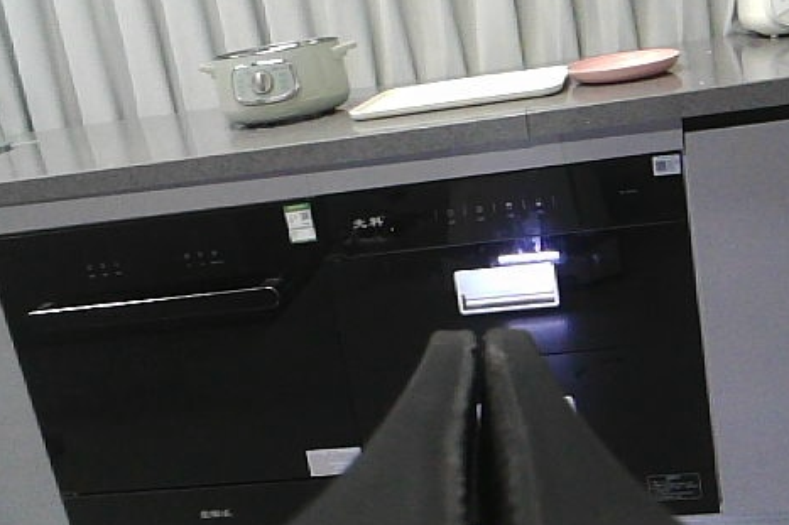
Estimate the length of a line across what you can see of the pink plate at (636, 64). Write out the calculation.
True size ≈ 17.5 cm
Edges: (570, 74), (677, 58)
Size in pixels = √((677 - 570)² + (74 - 58)²) = 108 px
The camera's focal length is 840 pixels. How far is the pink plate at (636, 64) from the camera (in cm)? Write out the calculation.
Distance from the camera = focal length · true size / size in pixels = 840 · 17.5 / 108 = 136.1 cm
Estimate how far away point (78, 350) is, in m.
1.457
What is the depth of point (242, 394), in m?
1.442
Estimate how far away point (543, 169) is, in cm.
127.0
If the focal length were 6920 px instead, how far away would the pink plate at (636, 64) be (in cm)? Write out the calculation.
Distance from the camera = focal length · true size / size in pixels = 6920 · 17.5 / 108 = 1121.3 cm
